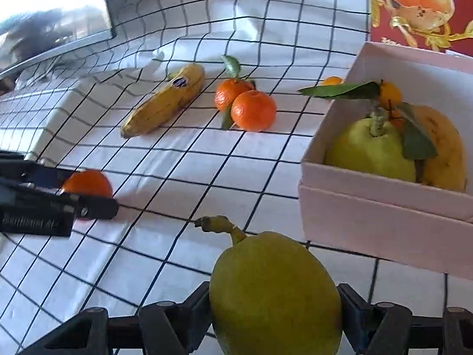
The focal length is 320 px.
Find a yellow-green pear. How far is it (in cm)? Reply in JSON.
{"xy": [275, 306], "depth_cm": 10.2}
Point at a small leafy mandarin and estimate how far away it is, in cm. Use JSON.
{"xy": [391, 92], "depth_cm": 27.5}
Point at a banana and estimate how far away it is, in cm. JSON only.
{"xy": [445, 147], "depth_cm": 20.8}
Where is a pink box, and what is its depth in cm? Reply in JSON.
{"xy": [443, 224], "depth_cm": 15.3}
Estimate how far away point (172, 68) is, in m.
0.432
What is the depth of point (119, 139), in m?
0.344
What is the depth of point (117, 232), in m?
0.246
